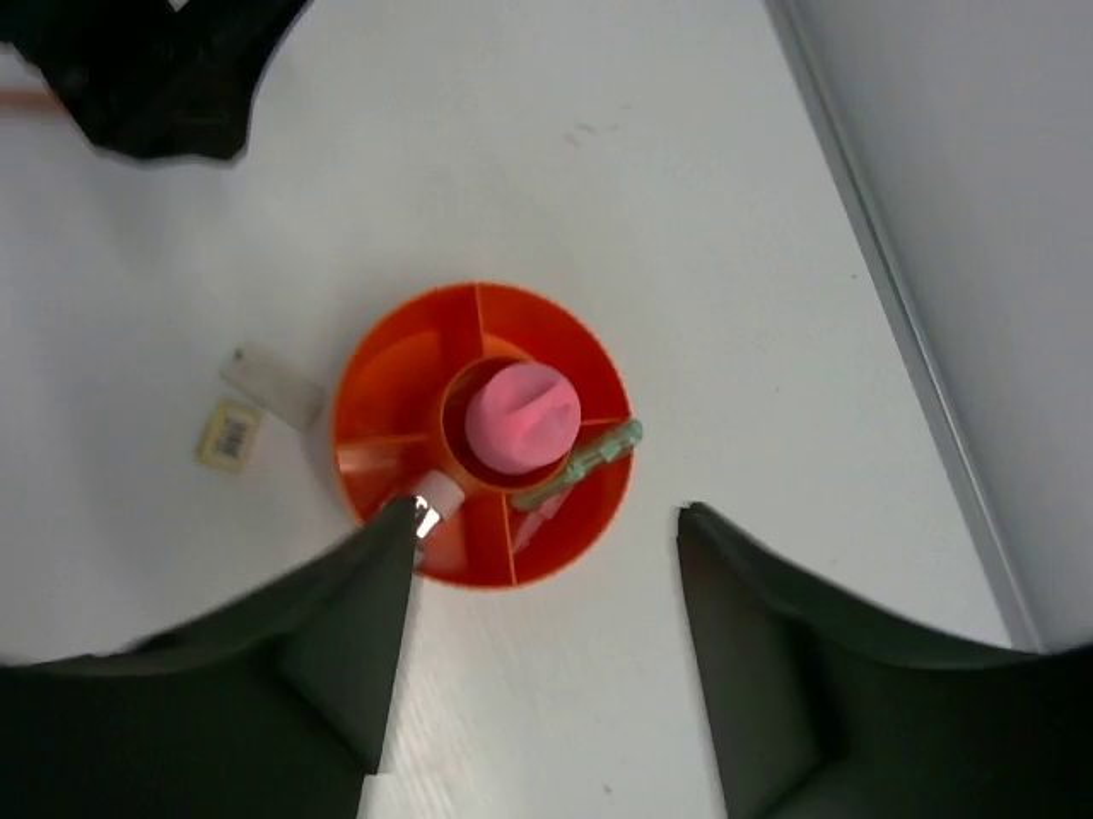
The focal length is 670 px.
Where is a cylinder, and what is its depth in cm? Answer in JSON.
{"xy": [520, 415], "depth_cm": 26.6}
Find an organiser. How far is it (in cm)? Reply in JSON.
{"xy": [381, 400], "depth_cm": 37.4}
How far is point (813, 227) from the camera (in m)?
0.548
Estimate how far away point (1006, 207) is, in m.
0.523
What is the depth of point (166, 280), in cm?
36.4
